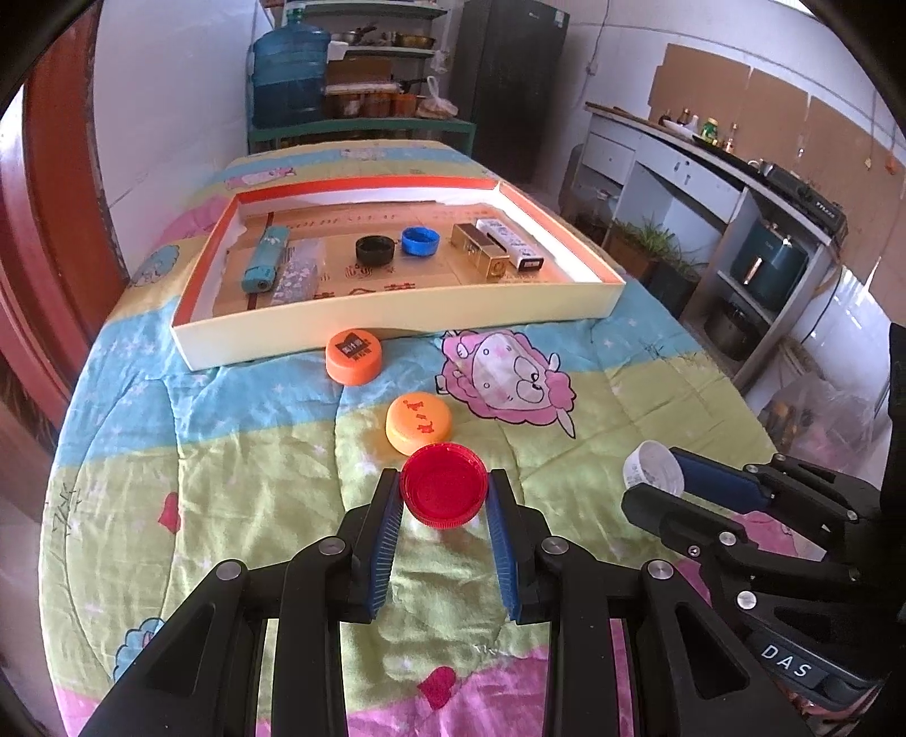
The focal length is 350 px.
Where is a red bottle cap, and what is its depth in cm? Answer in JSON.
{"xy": [441, 479], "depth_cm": 12.1}
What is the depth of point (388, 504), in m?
0.103
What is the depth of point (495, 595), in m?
0.118
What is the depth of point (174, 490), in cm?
12.0
